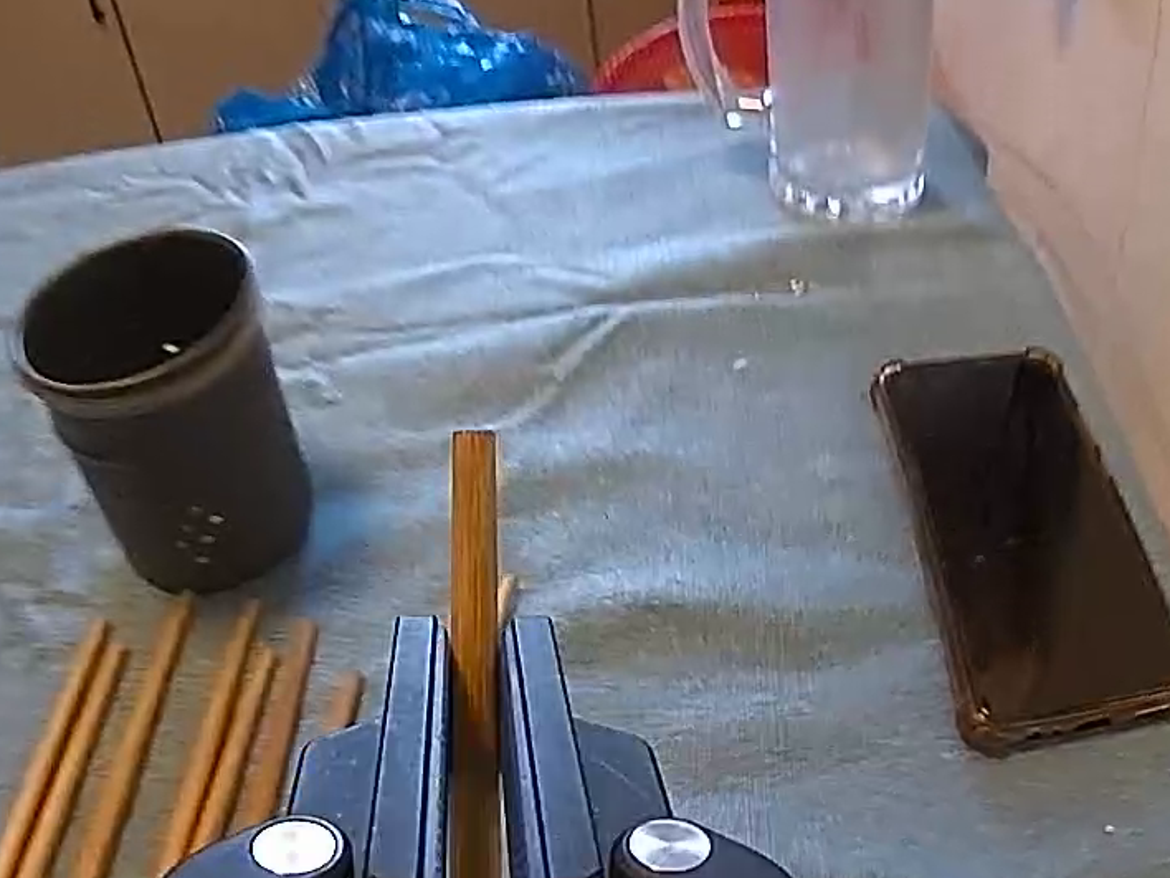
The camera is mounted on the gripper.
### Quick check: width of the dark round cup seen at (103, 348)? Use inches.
roughly 2.8 in

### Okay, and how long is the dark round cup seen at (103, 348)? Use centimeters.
That's around 12.5 cm.

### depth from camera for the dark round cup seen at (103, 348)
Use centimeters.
Depth: 33.3 cm.

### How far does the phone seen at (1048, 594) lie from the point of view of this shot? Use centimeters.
Roughly 27.8 cm from the viewpoint.

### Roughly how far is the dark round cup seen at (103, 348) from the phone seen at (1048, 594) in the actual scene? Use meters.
Close to 0.323 m.

